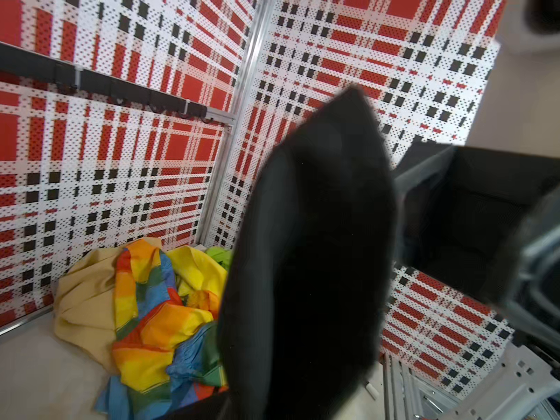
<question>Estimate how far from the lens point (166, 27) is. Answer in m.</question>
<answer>Its depth is about 0.464 m.</answer>
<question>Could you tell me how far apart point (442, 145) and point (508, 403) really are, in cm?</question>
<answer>Approximately 44.1 cm.</answer>
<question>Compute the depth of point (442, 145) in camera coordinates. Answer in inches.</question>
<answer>5.0 in or so.</answer>
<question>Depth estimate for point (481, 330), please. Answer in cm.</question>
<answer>It's about 66.7 cm away.</answer>
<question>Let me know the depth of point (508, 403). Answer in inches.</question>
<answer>That's 14.1 in.</answer>
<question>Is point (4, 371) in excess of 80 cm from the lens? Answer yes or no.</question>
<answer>no</answer>
